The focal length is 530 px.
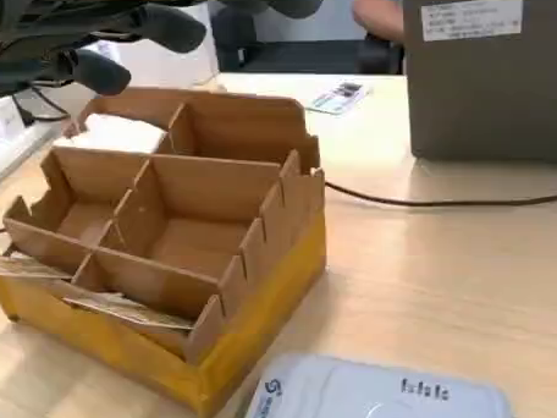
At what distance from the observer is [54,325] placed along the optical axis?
377 mm

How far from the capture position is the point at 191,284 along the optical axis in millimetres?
294

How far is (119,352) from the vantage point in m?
0.333

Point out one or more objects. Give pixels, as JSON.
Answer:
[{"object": "box", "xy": [258, 290]}]

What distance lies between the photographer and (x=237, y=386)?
0.336 metres
